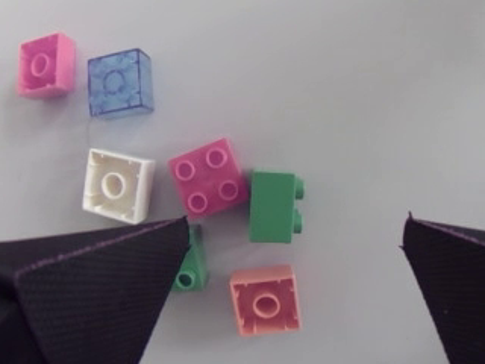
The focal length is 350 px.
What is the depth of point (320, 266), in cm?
17.7
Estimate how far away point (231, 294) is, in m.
0.173
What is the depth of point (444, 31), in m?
0.191
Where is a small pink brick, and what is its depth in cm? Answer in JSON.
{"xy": [47, 64], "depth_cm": 15.0}
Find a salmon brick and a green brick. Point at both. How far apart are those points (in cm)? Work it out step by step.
Salmon brick: at (264, 301), depth ~ 15.6 cm
Green brick: at (273, 207), depth ~ 14.6 cm
Gap across the image ~ 5.1 cm
Depth gap = 15.6 - 14.6 = 1.0 cm
Straight-line distance = sqrt(gap across the image**2 + depth gap**2) = sqrt(5.1**2 + 1.0**2) = 5.2 cm
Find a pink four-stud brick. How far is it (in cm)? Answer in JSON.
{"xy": [208, 179], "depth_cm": 15.6}
